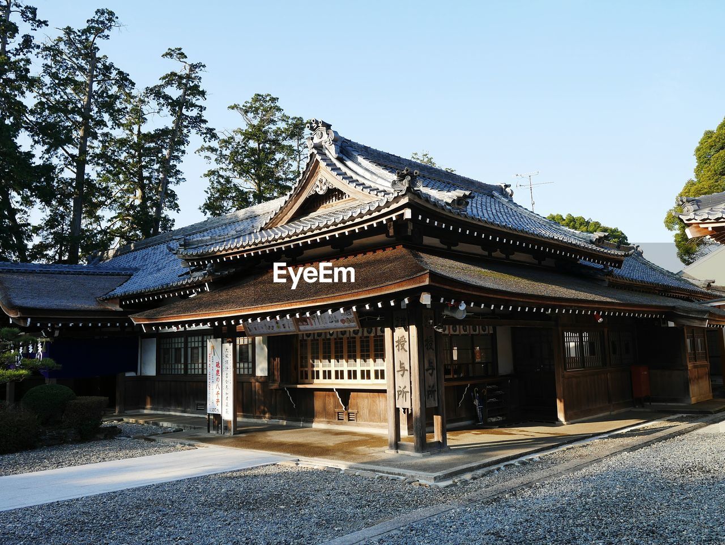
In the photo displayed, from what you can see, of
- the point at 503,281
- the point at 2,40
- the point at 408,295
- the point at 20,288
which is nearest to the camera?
the point at 408,295

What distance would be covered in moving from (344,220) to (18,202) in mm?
23685

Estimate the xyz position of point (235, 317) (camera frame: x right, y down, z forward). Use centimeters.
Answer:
(-258, 92, 1129)

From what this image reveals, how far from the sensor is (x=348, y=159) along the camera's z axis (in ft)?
45.4

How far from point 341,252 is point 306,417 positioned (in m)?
4.23

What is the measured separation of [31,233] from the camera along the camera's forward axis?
2758cm

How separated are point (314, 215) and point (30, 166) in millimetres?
17661

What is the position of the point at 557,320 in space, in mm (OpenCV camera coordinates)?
(4549, 1126, 12938)

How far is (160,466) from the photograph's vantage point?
9.57 meters

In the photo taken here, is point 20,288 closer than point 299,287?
No

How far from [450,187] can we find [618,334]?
6.39 meters

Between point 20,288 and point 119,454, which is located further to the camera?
point 20,288

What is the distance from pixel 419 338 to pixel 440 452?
6.55 ft

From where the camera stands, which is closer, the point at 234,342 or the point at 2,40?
the point at 234,342

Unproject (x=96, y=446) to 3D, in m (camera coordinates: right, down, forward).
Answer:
(-5.84, 3.81, 12.16)

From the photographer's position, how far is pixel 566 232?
51.5 ft

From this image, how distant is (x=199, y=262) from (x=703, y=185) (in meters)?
28.8

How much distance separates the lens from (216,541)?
565 cm

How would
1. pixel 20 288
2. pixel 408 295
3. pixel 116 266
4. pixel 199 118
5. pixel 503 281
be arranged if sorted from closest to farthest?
pixel 408 295
pixel 503 281
pixel 20 288
pixel 116 266
pixel 199 118

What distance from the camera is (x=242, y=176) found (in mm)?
39625

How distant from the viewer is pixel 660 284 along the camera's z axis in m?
18.3

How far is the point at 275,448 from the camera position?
10578mm

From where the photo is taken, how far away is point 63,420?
12727 millimetres
